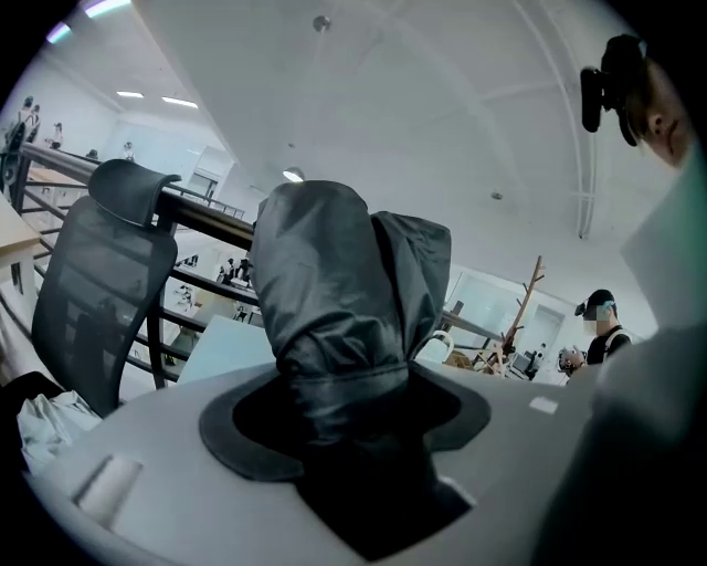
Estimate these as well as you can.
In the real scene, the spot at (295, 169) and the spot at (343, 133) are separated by 1.3 meters, point to point.
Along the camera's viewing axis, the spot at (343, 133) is 2.8 meters out.
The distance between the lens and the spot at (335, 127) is 2.7 meters.
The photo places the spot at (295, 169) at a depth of 3.2 meters.
